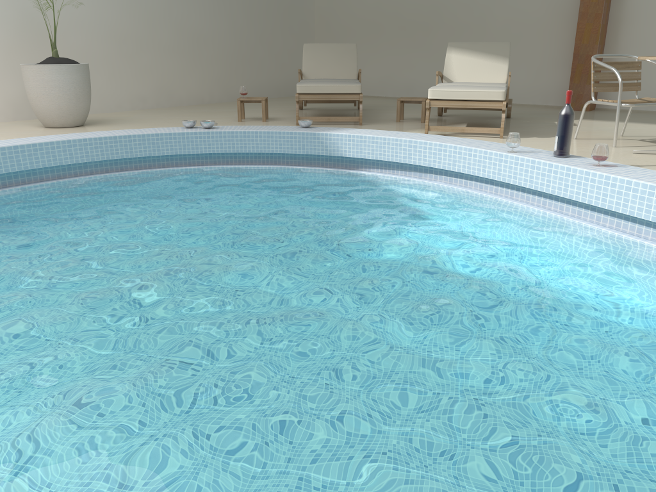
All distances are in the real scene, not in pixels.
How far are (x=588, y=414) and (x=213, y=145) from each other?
423 cm

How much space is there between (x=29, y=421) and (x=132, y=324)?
24.9 inches

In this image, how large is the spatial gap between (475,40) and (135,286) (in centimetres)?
747

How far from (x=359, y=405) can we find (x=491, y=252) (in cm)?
160

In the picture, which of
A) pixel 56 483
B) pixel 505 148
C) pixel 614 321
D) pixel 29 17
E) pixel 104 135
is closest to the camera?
pixel 56 483

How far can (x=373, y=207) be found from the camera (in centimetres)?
393

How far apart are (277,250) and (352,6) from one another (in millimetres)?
7855

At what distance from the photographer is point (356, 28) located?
9.79 m

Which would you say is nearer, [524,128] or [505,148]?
[505,148]

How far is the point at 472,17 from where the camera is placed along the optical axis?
8.50 m

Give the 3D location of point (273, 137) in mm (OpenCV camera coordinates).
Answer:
(-502, -995, 5206)

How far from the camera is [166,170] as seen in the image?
518cm

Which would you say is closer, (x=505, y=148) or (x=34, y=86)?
(x=505, y=148)

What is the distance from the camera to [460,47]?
6.58 m

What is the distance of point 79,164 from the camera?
16.1 feet

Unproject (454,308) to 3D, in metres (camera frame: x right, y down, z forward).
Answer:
(0.53, 0.26, 2.38)

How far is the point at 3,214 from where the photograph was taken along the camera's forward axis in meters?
3.78

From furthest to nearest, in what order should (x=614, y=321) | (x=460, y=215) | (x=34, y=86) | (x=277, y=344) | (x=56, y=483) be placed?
1. (x=34, y=86)
2. (x=460, y=215)
3. (x=614, y=321)
4. (x=277, y=344)
5. (x=56, y=483)

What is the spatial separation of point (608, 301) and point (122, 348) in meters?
2.00

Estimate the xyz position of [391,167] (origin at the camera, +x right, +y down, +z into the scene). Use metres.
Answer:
(0.56, -0.69, 4.97)

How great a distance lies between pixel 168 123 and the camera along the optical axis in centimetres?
640

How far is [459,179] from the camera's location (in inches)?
179

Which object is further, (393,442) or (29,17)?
(29,17)
